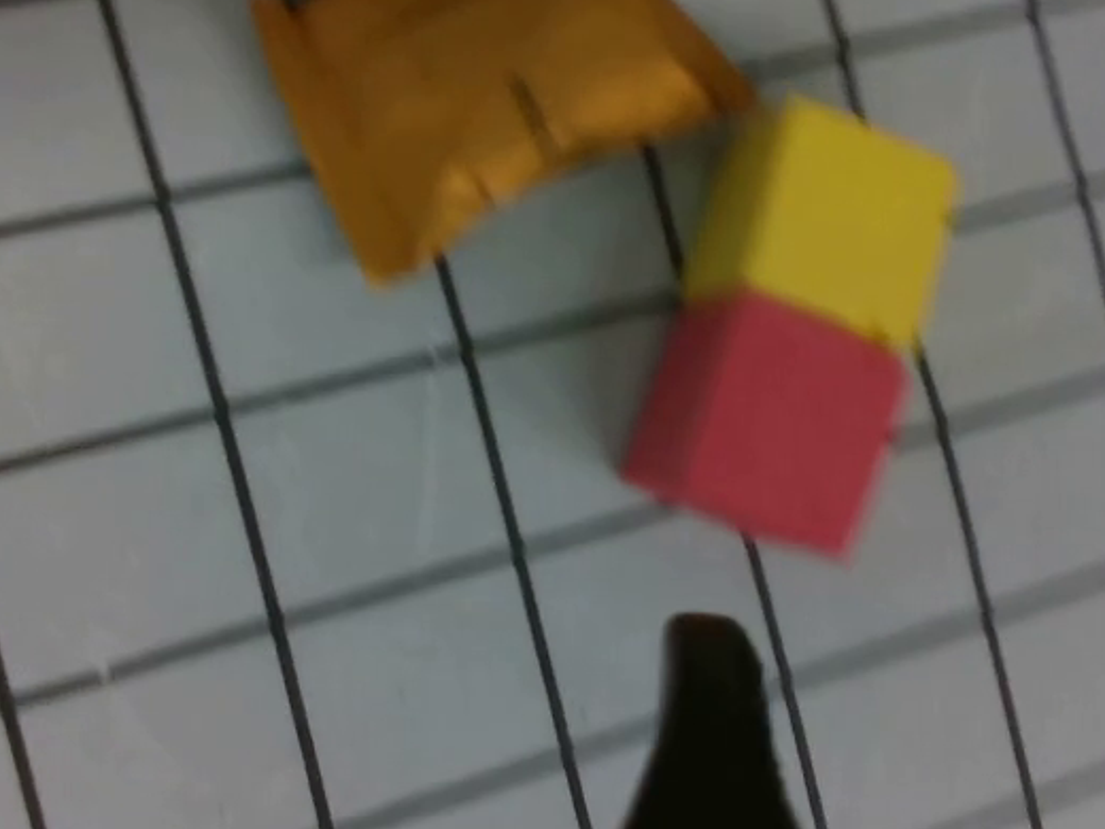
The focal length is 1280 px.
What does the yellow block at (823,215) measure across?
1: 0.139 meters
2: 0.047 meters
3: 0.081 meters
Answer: 2: 0.047 meters
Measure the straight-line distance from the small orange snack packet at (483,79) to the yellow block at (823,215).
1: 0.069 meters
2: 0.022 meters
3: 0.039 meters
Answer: 1: 0.069 meters
